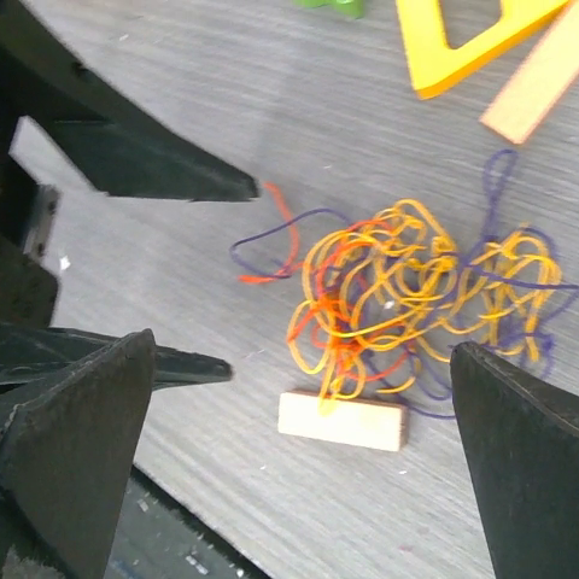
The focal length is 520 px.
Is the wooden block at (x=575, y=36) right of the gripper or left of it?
Right, that's it.
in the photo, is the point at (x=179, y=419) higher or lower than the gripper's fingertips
The point at (x=179, y=419) is lower in the photo.
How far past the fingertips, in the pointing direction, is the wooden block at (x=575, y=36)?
Approx. 186 mm.
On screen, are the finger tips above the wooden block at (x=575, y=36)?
No.
